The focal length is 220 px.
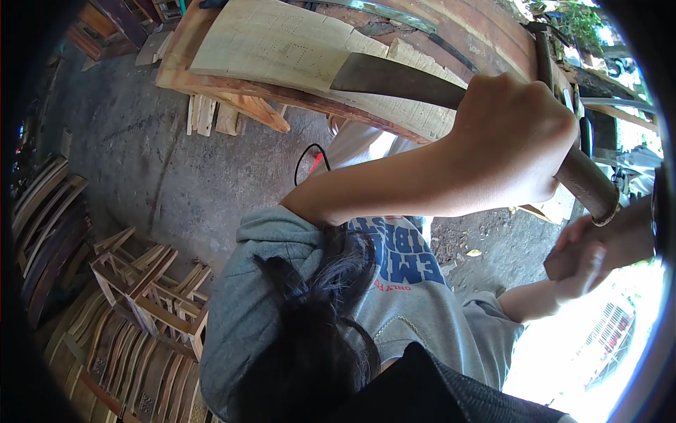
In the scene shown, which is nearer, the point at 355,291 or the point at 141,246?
the point at 355,291

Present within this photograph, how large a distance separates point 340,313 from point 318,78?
8.53 inches

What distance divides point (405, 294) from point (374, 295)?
0.04 meters

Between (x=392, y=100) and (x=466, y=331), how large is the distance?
0.939ft

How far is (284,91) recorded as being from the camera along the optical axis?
19.1 centimetres

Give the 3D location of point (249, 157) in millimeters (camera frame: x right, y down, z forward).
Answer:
(-485, -305, 1041)

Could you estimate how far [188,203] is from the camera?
1.06 meters

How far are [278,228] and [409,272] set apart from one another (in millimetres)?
182

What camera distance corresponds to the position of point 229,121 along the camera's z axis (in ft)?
3.06

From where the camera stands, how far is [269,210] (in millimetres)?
224

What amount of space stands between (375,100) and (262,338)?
22.6 cm

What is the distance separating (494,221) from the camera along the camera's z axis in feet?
3.91

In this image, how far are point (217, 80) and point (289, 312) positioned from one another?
0.823 ft

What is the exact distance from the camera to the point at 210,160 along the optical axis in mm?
1000

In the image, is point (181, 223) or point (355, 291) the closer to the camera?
point (355, 291)

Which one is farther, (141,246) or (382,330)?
(141,246)

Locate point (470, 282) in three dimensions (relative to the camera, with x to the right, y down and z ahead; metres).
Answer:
(0.915, 0.478, 1.283)

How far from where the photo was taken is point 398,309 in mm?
217

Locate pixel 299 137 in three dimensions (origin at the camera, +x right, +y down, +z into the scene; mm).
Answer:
(-213, -393, 1039)

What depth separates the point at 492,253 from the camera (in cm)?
122.0

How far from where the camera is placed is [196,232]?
111.1 centimetres
